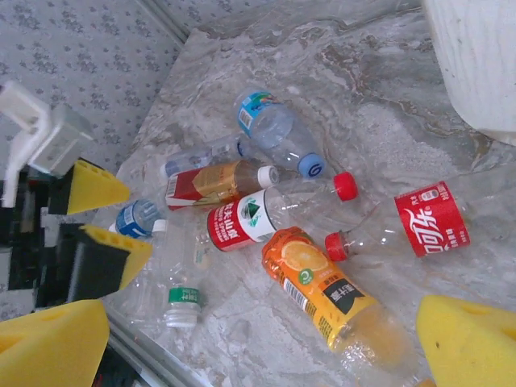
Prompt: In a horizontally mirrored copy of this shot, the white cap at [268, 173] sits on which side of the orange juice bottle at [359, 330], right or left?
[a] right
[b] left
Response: [a] right

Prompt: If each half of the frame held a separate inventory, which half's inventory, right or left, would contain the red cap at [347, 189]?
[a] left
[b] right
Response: [b] right

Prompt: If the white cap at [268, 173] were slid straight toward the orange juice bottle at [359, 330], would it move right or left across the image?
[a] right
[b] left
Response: [a] right

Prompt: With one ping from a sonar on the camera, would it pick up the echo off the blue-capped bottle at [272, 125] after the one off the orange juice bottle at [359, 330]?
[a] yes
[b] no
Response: [a] yes

